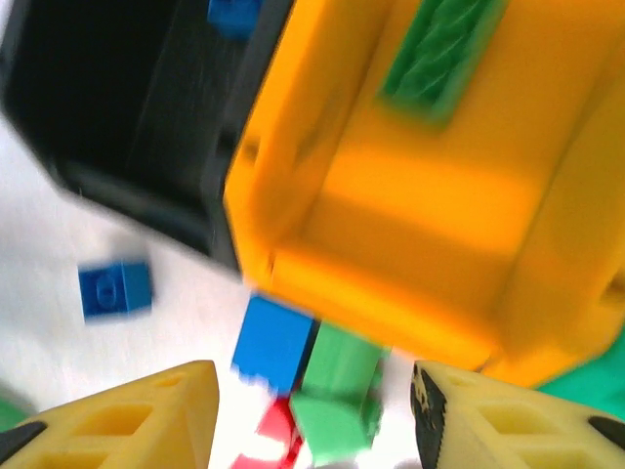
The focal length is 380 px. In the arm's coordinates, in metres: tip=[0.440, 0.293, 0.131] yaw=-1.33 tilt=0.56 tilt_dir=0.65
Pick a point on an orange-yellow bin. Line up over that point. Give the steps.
Orange-yellow bin: pixel (463, 244)
Where the gripper would land: (355, 327)
Gap right in the image ≈ 0.048 m
Gap up in the image ≈ 0.035 m
Image right, in the arm's axes = (cos(yaw), sin(yaw)) = (cos(-1.33), sin(-1.33)) = (0.238, -0.971)
Image up, in the arm's axes = (-sin(yaw), cos(yaw)) = (0.971, 0.238)
Move = gap right · image right + gap up · image up = 0.048 · (0.238, -0.971) + 0.035 · (0.971, 0.238) = (0.045, -0.038) m
Goal = tip + move = (0.440, 0.293) + (0.045, -0.038) = (0.485, 0.255) m
Length of the move = √(0.045² + (-0.038)²) = 0.059 m
Lined up already (within 0.02 m)? 0.059 ≥ 0.02, so no
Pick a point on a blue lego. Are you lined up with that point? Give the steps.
Blue lego: pixel (276, 337)
Where the gripper would land: (355, 327)
Gap right in the image ≈ -0.038 m
Gap up in the image ≈ -0.007 m
Image right, in the arm's axes = (cos(yaw), sin(yaw)) = (cos(-1.33), sin(-1.33)) = (0.238, -0.971)
Image up, in the arm's axes = (-sin(yaw), cos(yaw)) = (0.971, 0.238)
Move = gap right · image right + gap up · image up = -0.038 · (0.238, -0.971) + (-0.007) · (0.971, 0.238) = (-0.016, 0.035) m
Goal = tip + move = (0.440, 0.293) + (-0.016, 0.035) = (0.424, 0.328) m
Length of the move = √((-0.016)² + 0.035²) = 0.038 m
Lined up (within 0.02 m)? 0.038 ≥ 0.02, so no
